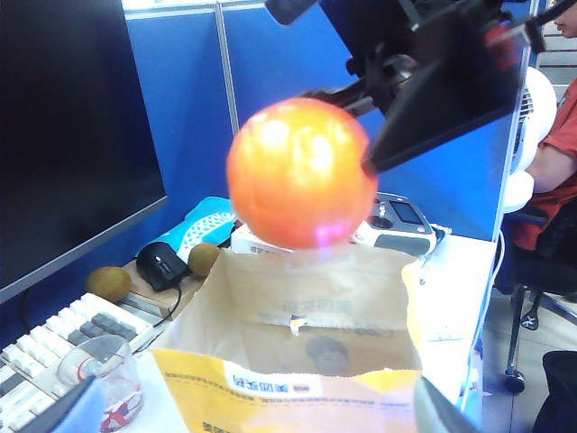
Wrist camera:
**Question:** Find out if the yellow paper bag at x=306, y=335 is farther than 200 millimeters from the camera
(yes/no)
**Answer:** yes

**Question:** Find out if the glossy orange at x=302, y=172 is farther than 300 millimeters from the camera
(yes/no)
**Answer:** no

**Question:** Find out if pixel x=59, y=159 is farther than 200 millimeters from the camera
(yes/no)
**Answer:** yes

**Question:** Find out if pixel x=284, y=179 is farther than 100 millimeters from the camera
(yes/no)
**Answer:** yes

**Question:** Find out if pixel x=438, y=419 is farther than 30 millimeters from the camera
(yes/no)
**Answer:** yes

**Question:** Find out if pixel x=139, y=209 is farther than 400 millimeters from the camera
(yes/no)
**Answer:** yes

